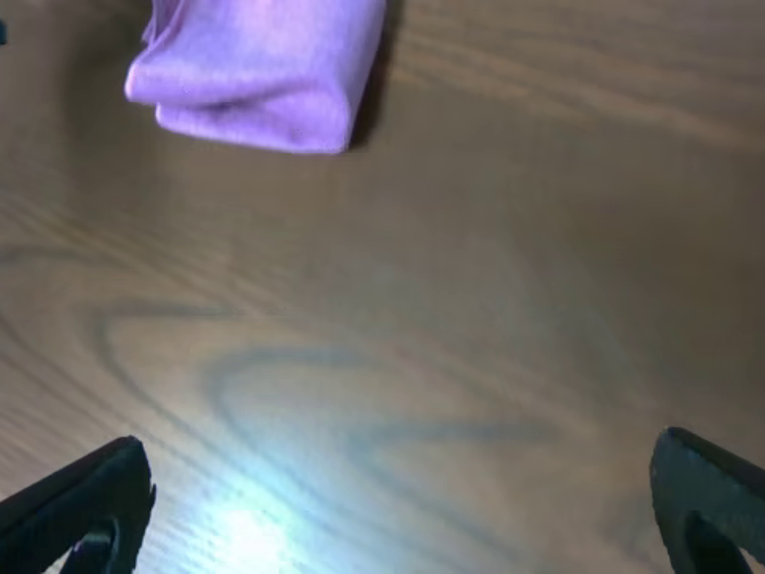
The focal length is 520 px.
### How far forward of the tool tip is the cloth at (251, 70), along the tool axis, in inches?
Roughly 10 inches ahead of the tips.

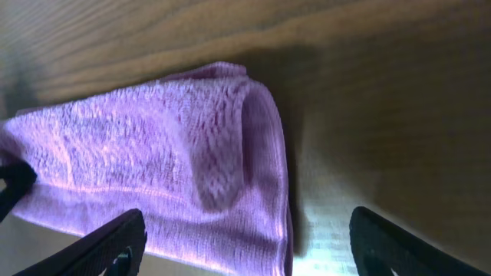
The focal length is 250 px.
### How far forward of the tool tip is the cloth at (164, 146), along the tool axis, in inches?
Roughly 2 inches ahead of the tips.

